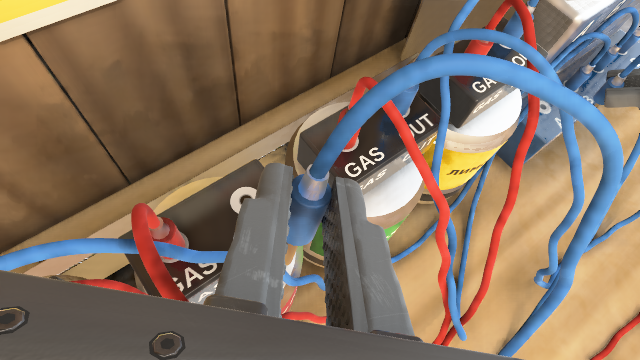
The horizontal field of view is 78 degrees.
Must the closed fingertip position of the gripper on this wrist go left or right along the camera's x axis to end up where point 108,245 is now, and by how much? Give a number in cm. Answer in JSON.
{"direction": "left", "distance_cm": 7.9}

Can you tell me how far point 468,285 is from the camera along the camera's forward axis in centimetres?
44.2

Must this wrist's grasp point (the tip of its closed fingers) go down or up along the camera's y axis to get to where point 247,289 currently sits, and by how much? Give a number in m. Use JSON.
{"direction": "down", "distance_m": 0.018}

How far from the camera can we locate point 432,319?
42.0cm

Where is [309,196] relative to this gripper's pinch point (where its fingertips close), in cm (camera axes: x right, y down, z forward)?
(0.1, 0.1, -1.3)

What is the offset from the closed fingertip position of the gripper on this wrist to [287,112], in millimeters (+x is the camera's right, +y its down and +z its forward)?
(-38, -94, 369)

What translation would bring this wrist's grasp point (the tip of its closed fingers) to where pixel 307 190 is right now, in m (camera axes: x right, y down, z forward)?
(0.000, -0.001, -0.015)

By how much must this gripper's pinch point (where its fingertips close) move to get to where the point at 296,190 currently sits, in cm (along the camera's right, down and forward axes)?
(-0.4, -0.1, -1.1)

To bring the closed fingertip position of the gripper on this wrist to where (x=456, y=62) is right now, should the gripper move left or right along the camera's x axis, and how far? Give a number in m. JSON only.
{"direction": "right", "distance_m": 0.041}

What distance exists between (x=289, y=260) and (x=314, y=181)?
6.0 cm

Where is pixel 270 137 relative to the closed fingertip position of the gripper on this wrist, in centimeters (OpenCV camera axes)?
(-4.9, -5.1, 27.8)

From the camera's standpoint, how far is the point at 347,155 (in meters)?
0.278

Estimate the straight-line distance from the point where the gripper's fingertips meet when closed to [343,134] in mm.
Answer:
40

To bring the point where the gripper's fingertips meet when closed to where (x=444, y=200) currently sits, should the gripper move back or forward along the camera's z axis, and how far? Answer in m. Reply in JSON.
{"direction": "forward", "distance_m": 0.076}

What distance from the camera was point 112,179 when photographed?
435 millimetres

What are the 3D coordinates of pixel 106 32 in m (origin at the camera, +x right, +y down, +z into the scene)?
(-0.161, -0.111, 0.299)

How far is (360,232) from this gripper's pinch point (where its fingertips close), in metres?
0.041

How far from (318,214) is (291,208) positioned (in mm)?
10

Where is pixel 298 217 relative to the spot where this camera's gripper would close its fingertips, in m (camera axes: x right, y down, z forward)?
(-0.003, 0.009, -0.008)
